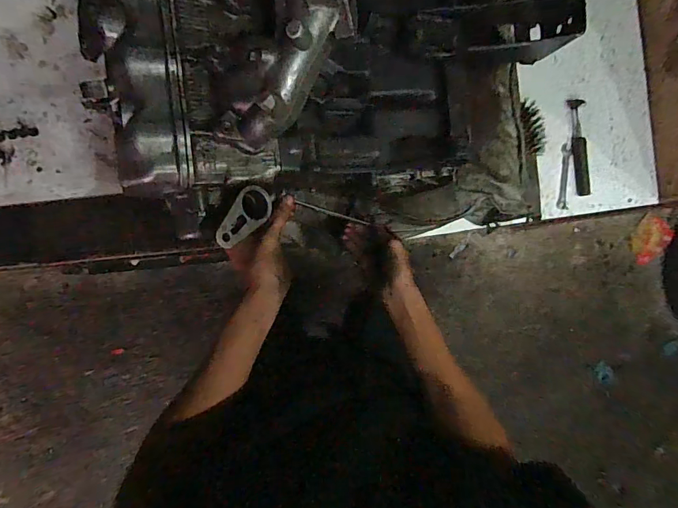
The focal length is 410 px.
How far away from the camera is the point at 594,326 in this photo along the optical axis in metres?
1.386

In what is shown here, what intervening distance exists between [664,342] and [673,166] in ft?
2.979

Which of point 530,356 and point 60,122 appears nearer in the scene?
point 60,122

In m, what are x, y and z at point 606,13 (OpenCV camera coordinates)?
(0.481, -0.434, 0.731)

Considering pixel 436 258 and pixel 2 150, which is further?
pixel 436 258

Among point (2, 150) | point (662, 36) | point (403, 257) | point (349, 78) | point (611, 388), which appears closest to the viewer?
point (349, 78)

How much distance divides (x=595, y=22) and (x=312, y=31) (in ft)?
2.137

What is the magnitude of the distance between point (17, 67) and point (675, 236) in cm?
184.2

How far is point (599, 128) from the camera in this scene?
733 millimetres

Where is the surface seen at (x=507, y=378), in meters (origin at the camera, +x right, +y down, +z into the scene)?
(0.586, 0.433, 1.416)

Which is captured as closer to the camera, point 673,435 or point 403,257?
point 403,257

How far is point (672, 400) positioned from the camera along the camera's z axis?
52.03 inches

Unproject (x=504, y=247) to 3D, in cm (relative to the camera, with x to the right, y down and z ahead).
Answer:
(55.8, -2.2, 136.8)

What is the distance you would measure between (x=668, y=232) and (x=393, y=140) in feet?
4.630

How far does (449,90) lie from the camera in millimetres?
471

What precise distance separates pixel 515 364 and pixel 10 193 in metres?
1.466

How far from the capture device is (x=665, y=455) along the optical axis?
139.1 centimetres

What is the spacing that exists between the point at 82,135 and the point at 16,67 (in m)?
0.136

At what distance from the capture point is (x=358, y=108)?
47.3 centimetres

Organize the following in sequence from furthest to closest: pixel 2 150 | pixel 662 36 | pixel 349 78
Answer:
pixel 662 36 → pixel 2 150 → pixel 349 78

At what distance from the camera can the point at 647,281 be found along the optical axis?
1397mm

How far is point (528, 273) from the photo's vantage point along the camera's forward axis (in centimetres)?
139.2

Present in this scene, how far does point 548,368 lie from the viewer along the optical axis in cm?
140.8
